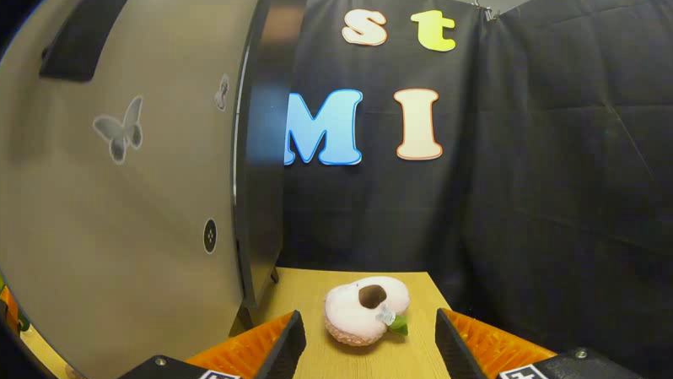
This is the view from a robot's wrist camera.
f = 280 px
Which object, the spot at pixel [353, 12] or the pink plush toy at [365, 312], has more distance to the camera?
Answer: The spot at pixel [353, 12]
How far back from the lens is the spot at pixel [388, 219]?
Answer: 0.771 meters
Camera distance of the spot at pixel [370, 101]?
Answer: 0.780 meters
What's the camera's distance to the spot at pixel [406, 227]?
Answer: 0.768 meters
